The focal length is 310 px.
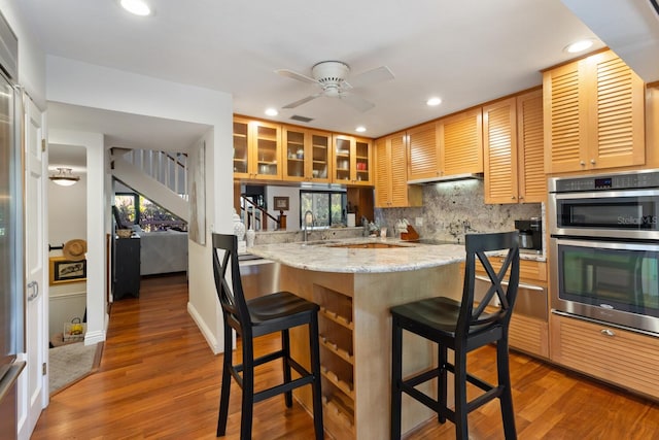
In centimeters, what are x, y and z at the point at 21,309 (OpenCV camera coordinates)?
(-150, 44, 151)

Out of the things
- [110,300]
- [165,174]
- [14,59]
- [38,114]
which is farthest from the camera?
[165,174]

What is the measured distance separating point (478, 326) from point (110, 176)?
191 inches

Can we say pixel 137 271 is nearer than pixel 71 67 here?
No

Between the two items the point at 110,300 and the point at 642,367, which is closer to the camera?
the point at 642,367

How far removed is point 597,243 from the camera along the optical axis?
7.24ft

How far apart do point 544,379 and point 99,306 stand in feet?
13.3

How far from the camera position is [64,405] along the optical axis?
2.06 m

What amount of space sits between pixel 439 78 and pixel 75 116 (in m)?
3.03

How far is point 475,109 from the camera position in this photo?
3.30 metres

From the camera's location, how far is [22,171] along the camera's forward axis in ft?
5.02

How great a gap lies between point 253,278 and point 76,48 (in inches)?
92.9

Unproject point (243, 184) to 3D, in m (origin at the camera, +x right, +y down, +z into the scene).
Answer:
(-1.08, -0.44, 3.87)

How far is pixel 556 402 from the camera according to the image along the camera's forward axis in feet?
6.77

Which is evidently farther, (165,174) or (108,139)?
(165,174)

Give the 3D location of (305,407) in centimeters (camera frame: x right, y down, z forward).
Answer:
(-16, 123, 203)

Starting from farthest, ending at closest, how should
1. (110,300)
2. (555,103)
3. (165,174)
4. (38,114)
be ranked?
(165,174)
(110,300)
(555,103)
(38,114)

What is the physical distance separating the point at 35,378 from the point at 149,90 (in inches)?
84.5

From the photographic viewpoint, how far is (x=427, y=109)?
341 cm

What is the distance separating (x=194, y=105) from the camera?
8.91 ft

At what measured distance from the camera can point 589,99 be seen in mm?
2217

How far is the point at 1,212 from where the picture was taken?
4.28ft

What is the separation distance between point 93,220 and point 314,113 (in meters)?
2.54
